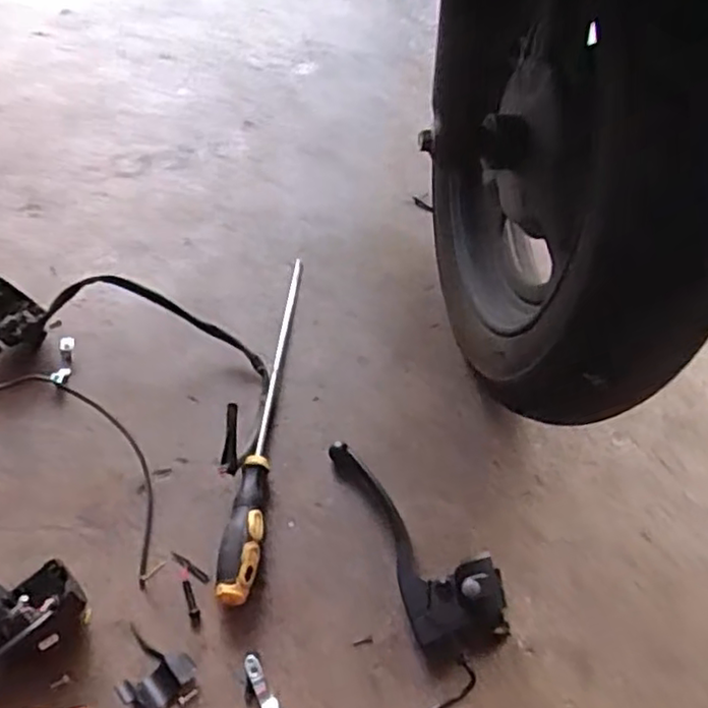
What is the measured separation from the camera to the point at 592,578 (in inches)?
20.31

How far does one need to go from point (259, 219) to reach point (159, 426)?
269mm

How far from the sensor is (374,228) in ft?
2.44

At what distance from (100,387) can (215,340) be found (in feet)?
0.35

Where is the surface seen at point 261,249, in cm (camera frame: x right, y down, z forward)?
(-9.4, -10.7, 71.0)

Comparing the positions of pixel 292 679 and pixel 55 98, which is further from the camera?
pixel 55 98

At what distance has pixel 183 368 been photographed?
615mm

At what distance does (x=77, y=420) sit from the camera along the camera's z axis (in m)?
0.57

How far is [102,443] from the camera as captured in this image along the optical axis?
565 mm

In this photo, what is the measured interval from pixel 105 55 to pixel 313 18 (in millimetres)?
301

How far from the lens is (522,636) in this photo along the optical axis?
1.577ft

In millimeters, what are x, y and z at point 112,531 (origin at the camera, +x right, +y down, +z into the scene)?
(-179, 132, 514)

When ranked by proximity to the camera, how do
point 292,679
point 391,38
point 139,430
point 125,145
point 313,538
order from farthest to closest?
point 391,38 → point 125,145 → point 139,430 → point 313,538 → point 292,679

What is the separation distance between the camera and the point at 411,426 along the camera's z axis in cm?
59.0

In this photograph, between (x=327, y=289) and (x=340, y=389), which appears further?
(x=327, y=289)

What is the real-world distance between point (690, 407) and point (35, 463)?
0.56 m

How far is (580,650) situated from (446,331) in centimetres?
30.2

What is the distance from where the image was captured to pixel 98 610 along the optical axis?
0.48m

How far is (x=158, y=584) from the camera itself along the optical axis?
0.49 metres

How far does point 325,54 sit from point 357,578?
74.1 cm

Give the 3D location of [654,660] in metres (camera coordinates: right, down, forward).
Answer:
(0.208, 0.212, 0.478)

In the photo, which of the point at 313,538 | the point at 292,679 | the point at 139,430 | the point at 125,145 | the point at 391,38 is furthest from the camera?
the point at 391,38

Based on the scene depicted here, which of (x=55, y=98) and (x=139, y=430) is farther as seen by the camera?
(x=55, y=98)
